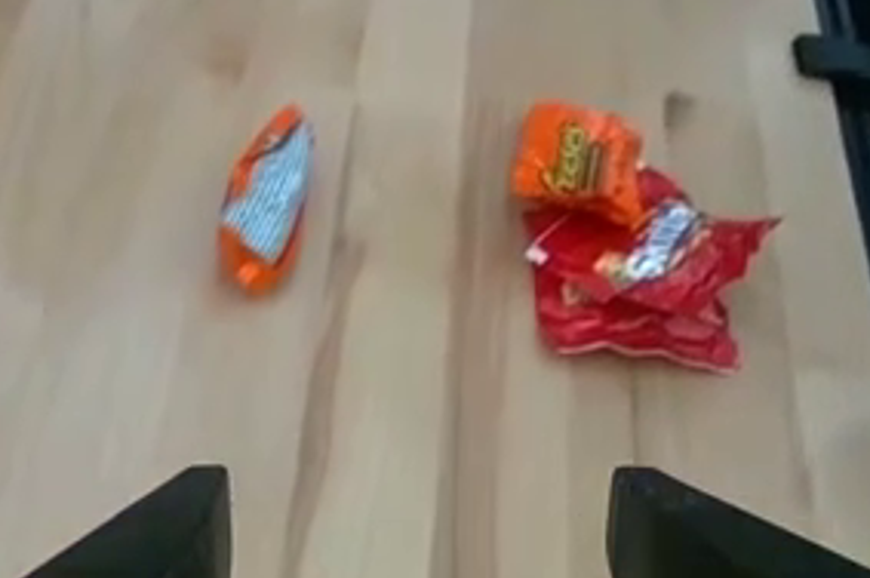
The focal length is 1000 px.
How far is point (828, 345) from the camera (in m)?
0.41
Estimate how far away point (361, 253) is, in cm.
38.2
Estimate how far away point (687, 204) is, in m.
0.40
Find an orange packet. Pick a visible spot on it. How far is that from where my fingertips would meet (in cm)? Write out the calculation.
Where the fingertips would meet: pixel (439, 515), depth ≈ 11.0 cm
Orange packet: pixel (579, 146), depth ≈ 41.2 cm
Ahead = object depth - fingertip depth = 41.2 - 11.0 = 30.2 cm
Right of the fingertips ≈ 8.6 cm
Down from the fingertips ≈ -10.0 cm
Total distance = sqrt(ahead^2 + right^2 + down^2) = sqrt(30.2^2 + 8.6^2 + (-10.0)^2) = 33.0 cm
